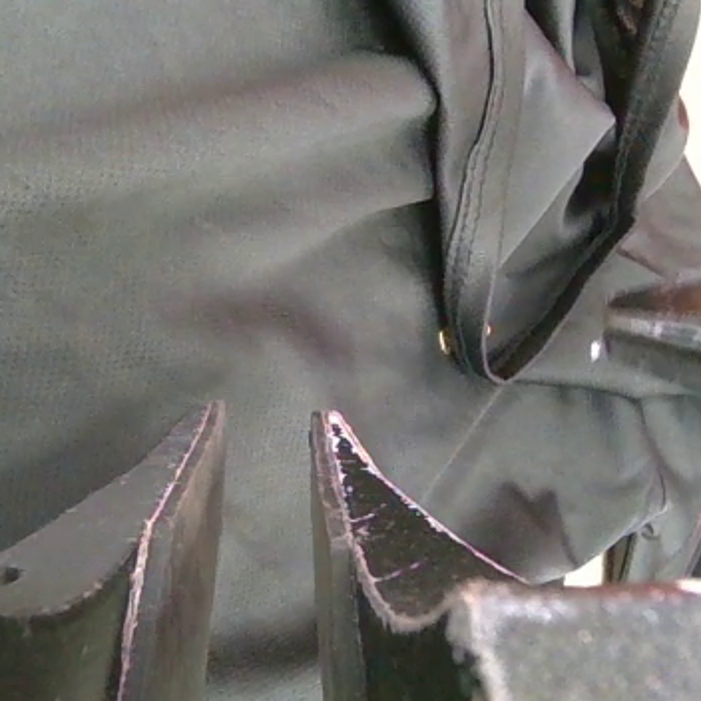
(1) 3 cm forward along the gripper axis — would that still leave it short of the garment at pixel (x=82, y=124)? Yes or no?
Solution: Yes.
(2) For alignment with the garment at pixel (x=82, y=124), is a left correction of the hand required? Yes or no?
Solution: Yes.
